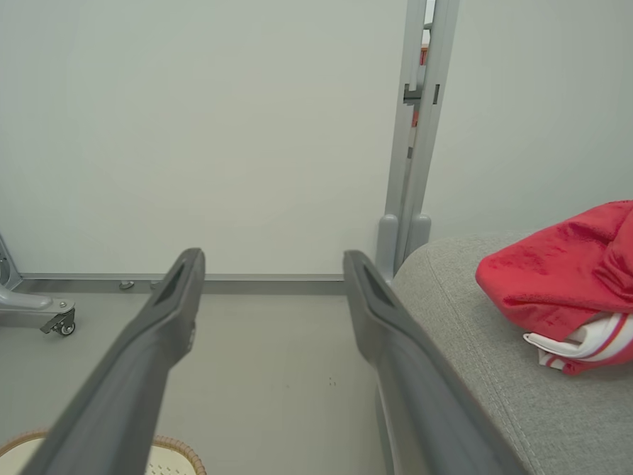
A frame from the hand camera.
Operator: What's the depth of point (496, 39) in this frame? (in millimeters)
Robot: 598 millimeters.
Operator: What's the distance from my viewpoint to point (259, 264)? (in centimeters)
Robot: 79.6 centimeters.
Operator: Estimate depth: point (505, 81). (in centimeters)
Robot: 63.1 centimeters.
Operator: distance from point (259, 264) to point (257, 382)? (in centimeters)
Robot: 26.0 centimeters.
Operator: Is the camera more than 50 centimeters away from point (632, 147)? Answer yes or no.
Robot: Yes.
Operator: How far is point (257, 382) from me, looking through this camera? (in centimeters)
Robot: 63.8 centimeters.
